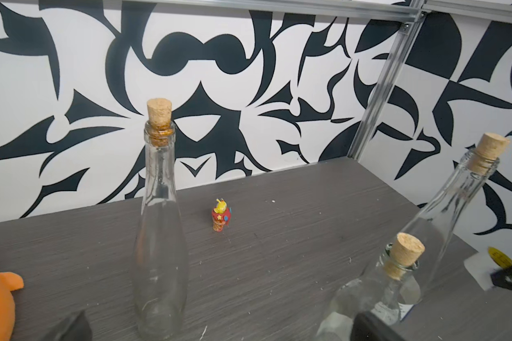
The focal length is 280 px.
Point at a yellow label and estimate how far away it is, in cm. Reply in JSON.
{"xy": [504, 263], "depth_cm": 38.2}
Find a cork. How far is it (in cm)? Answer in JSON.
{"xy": [406, 251], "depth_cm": 23.9}
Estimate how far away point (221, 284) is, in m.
0.499
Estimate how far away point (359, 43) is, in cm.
74.0
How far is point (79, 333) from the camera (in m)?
0.090
